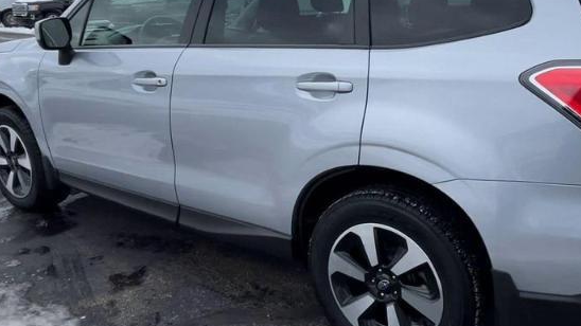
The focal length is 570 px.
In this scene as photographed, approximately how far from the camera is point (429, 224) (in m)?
2.04

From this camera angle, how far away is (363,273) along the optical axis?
2.33 meters

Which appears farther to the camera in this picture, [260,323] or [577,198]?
[260,323]

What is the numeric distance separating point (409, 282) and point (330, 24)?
1099 millimetres

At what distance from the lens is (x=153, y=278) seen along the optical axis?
3.26m

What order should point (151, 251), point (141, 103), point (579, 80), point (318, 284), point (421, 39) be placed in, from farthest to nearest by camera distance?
point (151, 251)
point (141, 103)
point (318, 284)
point (421, 39)
point (579, 80)

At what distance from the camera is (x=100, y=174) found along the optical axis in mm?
3411

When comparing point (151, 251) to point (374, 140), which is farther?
point (151, 251)

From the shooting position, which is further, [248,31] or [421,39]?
[248,31]

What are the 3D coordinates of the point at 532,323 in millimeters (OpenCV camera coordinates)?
(873, 578, 1980)

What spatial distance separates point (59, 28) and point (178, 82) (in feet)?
3.17

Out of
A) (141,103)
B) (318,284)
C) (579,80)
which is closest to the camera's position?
(579,80)

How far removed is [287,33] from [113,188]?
153 centimetres

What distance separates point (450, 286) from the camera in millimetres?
2050

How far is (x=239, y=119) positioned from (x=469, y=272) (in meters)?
1.18

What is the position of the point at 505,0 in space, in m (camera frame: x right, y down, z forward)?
(0.76, -0.57, 1.90)

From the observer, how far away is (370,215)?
2197 mm

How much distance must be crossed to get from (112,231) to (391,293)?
2.27 metres

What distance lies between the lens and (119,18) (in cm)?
330

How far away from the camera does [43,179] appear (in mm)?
3902

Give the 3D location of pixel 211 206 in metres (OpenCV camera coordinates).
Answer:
(-0.38, 0.21, 2.83)

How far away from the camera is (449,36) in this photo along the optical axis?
1994mm

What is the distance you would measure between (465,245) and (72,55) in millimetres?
2508
